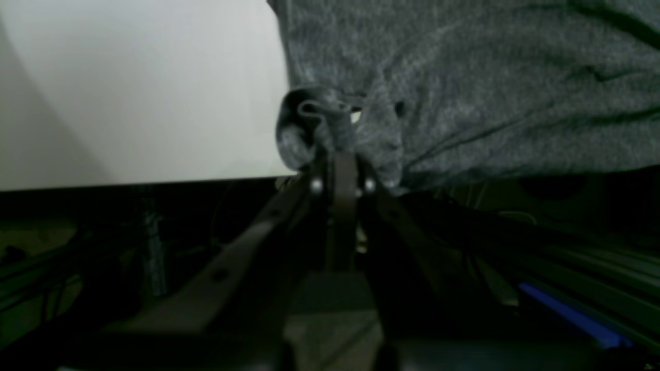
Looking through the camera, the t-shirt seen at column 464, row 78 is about 6.9 inches away.
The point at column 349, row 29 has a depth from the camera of 6.8 inches.
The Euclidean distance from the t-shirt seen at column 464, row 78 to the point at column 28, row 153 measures 11.0 inches.
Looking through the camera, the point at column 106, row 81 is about 6.7 inches away.
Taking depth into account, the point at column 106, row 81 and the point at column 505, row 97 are 9.8 inches apart.
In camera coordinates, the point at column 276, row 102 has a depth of 6.8 inches.
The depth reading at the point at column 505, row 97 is 6.9 inches.
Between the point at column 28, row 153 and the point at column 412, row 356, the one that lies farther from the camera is the point at column 28, row 153.
